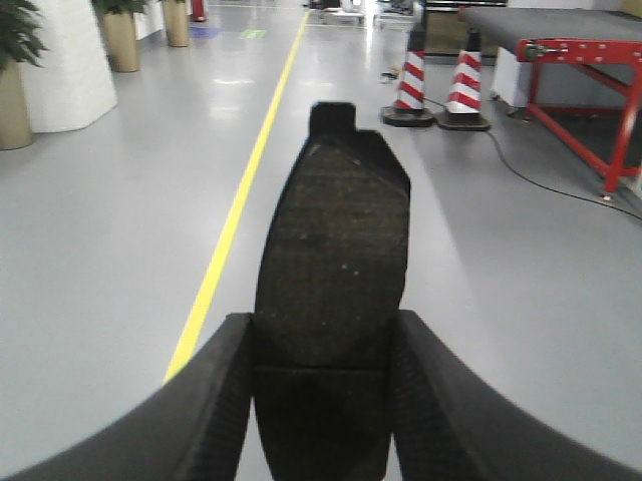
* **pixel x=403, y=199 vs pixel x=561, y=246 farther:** pixel x=561, y=246
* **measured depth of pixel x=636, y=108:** 235 centimetres
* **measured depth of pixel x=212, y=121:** 346 centimetres
